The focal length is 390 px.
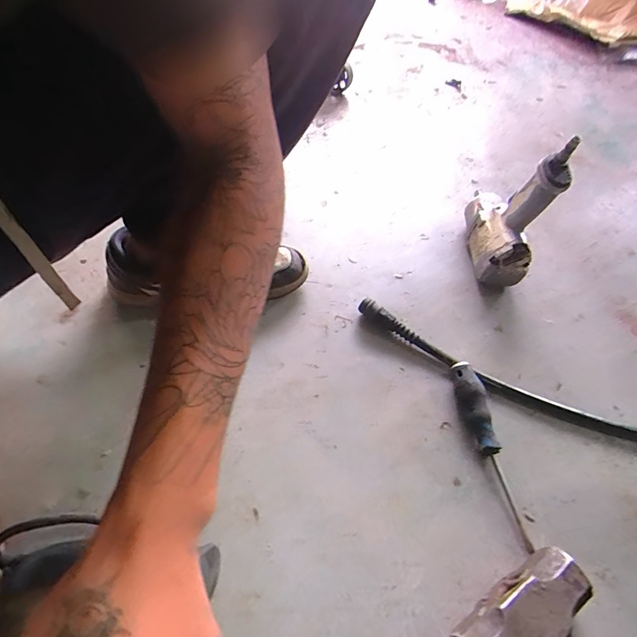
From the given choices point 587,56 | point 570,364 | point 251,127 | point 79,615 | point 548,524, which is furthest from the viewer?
point 587,56

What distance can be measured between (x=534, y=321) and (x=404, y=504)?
352 millimetres

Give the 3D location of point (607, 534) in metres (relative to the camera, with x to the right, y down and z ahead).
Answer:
(0.312, 0.234, 0.421)

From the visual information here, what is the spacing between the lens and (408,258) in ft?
2.113

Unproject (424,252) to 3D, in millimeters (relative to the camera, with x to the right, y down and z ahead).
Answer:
(179, -112, 656)

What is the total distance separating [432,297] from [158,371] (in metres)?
0.458

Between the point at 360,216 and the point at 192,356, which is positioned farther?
the point at 360,216

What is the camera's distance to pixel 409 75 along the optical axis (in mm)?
1003

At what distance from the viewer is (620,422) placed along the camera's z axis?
503 mm

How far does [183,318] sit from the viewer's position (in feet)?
0.738

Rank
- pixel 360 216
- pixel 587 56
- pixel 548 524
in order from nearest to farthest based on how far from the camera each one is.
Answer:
pixel 548 524
pixel 360 216
pixel 587 56

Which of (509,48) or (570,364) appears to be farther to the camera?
(509,48)

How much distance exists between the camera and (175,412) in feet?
0.679

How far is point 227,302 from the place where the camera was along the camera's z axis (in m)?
0.233

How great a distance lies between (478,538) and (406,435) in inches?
4.95

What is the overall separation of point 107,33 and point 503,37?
1.342m

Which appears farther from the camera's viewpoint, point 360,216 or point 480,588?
point 360,216

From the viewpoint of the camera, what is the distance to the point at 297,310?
0.559m

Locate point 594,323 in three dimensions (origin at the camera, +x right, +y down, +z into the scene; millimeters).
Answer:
(428, 7, 604)

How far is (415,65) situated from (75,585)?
4.060 ft

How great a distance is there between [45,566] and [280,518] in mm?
207

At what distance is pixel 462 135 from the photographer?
35.00 inches

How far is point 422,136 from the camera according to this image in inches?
35.12
